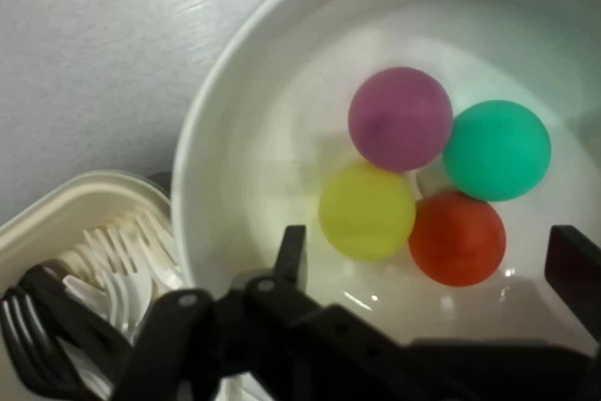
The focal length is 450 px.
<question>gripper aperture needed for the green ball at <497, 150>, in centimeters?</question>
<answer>Approx. 3.7 centimetres</answer>
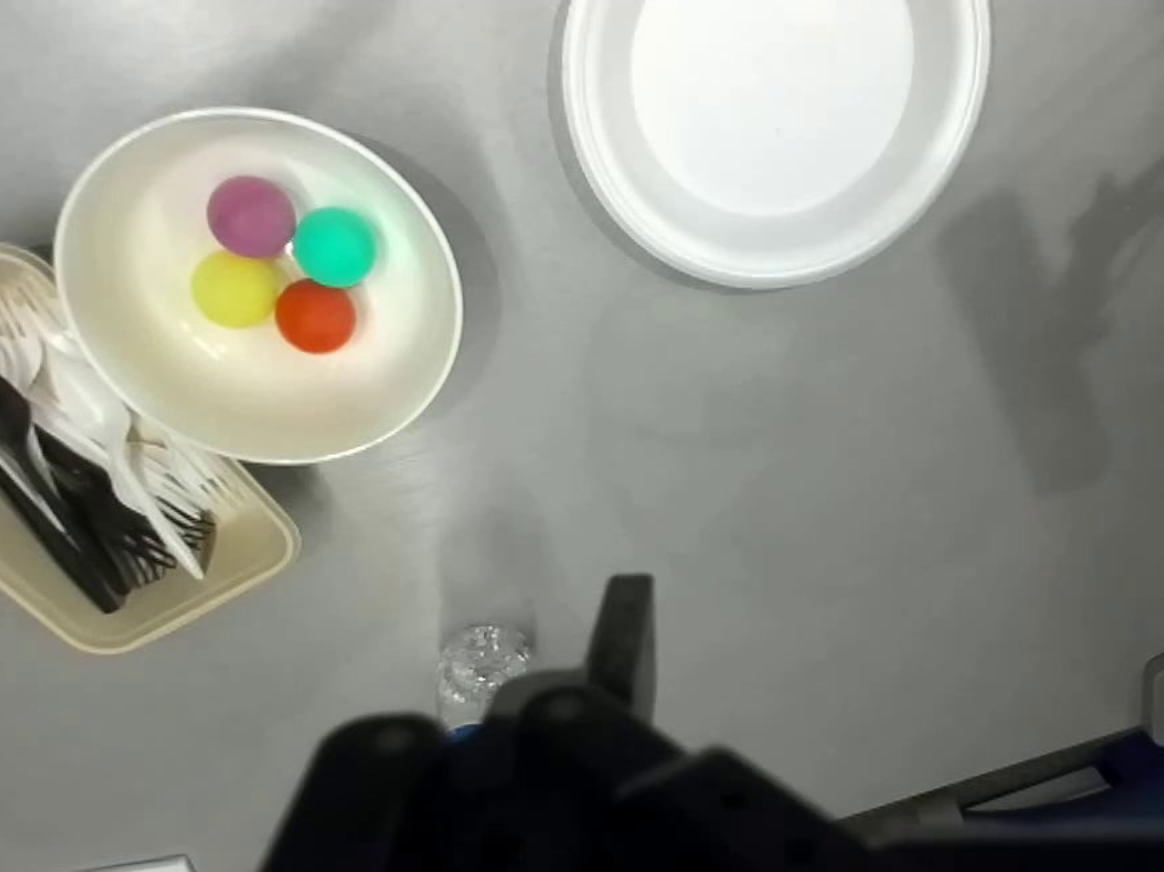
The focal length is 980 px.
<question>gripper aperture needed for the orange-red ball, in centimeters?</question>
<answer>Approx. 3.8 centimetres</answer>
